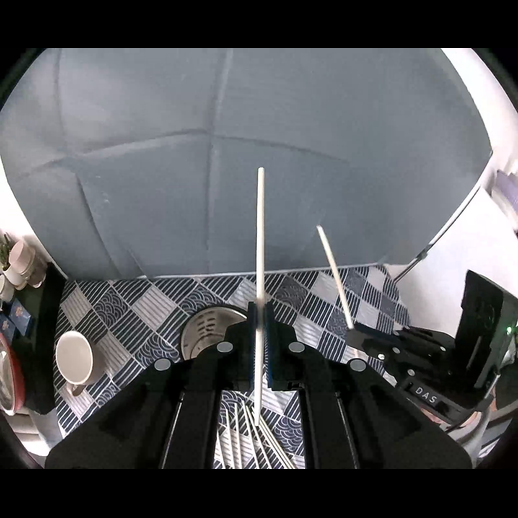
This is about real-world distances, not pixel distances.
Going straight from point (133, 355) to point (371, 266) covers 71 cm.
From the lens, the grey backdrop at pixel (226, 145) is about 22 cm away.
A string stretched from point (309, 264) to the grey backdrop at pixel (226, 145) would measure 37 cm.
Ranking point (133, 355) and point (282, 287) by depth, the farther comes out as point (282, 287).
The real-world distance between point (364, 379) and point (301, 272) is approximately 46 cm.
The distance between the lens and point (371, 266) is 59 cm.
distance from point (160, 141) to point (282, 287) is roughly 40 cm
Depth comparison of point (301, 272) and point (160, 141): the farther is point (301, 272).
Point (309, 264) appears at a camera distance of 51 cm.
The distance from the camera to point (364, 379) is 6 cm.
